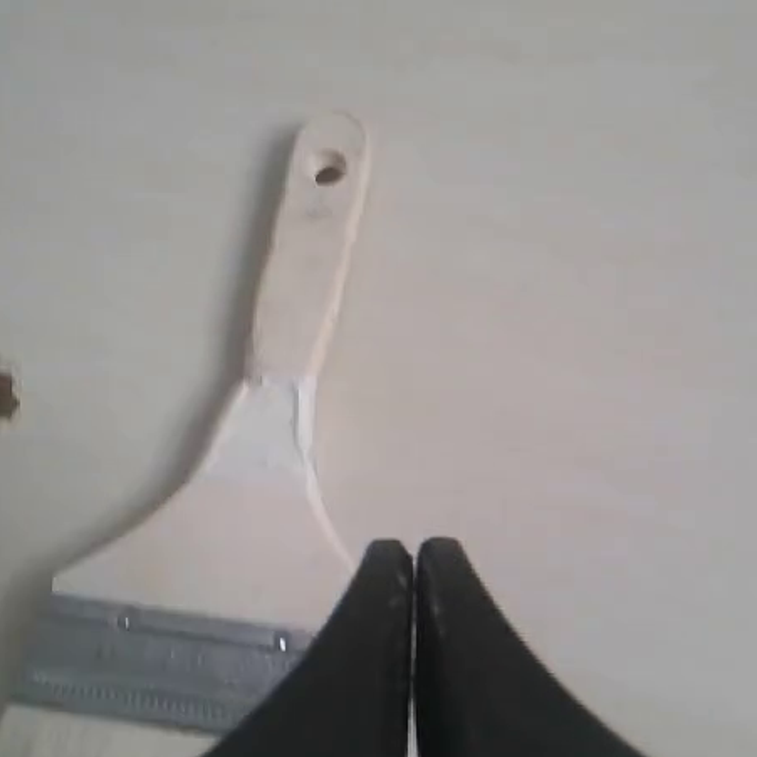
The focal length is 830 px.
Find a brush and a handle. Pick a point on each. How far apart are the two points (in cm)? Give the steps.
Brush: pixel (242, 546), depth ≈ 23.0 cm
Handle: pixel (306, 267), depth ≈ 26.1 cm
Gap across the image ≈ 8.2 cm
Depth gap = 26.1 - 23.0 = 3.1 cm
Total distance = √(gap across the image² + depth gap²) = √(8.2² + 3.1²) = 8.8 cm
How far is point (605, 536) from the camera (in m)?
0.23
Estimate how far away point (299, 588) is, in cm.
22.4
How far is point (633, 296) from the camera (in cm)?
25.7
